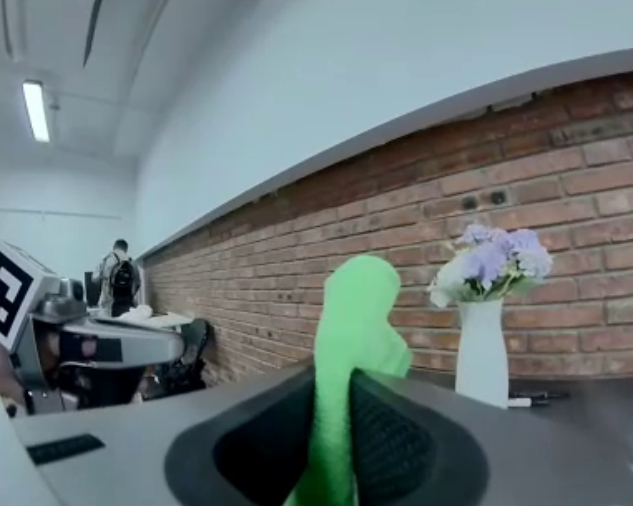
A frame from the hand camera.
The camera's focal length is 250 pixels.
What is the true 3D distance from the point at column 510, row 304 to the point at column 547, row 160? 13.8 inches.
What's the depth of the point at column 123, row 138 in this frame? 125.9 inches.
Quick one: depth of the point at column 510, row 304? 19.3 inches.
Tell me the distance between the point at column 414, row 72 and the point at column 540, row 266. 21.3 inches.
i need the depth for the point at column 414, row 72 20.6 inches.
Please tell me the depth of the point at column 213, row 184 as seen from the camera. 51.9 inches.
